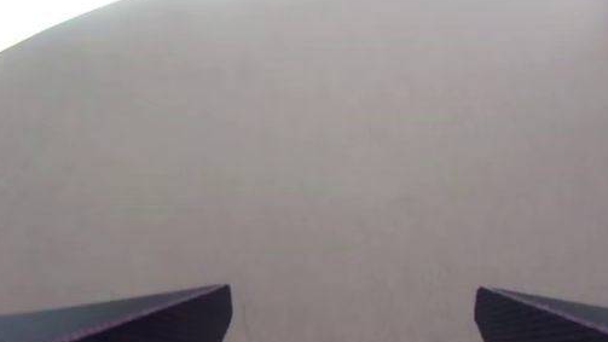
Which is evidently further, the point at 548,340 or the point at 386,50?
the point at 386,50

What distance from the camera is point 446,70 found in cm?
36.3

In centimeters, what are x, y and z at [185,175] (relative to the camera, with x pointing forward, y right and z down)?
(30.7, -9.0, 0.3)

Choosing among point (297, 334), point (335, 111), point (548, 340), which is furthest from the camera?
point (335, 111)

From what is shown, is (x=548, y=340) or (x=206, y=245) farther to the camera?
(x=206, y=245)

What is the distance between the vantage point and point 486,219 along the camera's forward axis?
11.77 inches

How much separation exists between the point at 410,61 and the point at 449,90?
0.147ft

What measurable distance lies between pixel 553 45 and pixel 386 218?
29.7cm

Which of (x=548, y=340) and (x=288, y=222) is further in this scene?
(x=288, y=222)

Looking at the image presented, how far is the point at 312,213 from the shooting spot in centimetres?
29.7

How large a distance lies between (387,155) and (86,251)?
0.24 metres

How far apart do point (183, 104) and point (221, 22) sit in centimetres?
9.9

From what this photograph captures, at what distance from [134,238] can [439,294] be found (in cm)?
22.2

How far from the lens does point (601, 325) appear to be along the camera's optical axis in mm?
53

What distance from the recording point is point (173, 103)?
336 mm

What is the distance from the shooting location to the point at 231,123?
0.33 m

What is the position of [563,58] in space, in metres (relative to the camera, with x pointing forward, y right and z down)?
(0.386, 0.284, -0.130)

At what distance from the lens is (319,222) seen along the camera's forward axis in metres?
0.29

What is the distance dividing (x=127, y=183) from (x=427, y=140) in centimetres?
24.0

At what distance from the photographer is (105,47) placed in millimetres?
363

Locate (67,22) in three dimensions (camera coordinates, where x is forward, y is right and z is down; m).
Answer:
(0.381, -0.261, -0.162)

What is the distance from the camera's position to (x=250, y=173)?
31.0 centimetres

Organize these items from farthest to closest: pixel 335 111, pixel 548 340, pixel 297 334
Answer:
1. pixel 335 111
2. pixel 297 334
3. pixel 548 340
